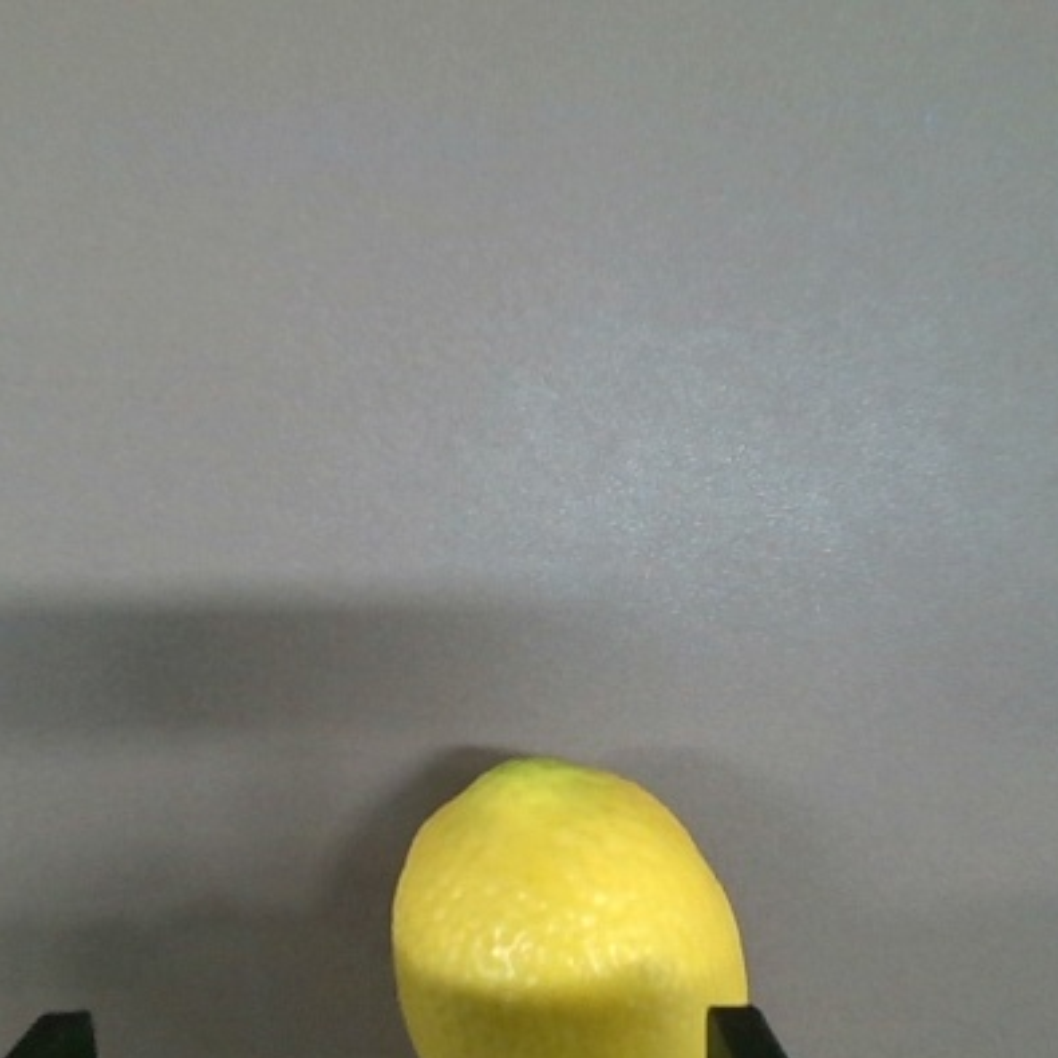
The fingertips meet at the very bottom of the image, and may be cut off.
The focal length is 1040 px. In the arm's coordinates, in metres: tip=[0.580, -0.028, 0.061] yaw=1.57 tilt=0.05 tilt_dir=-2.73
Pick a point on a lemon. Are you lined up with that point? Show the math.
Lemon: pixel (569, 1008)
Going straight down, the gripper lands at: (413, 975)
Offset right in the picture ≈ 0.027 m
Offset up in the picture ≈ -0.001 m
Picture right, in the arm's axes = (cos(yaw), sin(yaw)) = (cos(1.57), sin(1.57)) = (0.001, 1.000)
Picture up, in the arm's axes = (-sin(yaw), cos(yaw)) = (-1.000, 0.001)
Move = offset right · picture right + offset up · picture up = 0.027 · (0.001, 1.000) + (-0.001) · (-1.000, 0.001) = (0.001, 0.027) m
New position = tip + move = (0.580, -0.028) + (0.001, 0.027) = (0.581, -0.001) m
Distance to move = √(0.001² + 0.027²) = 0.027 m
Lined up (within 0.02 m)? 0.027 ≥ 0.02, so no
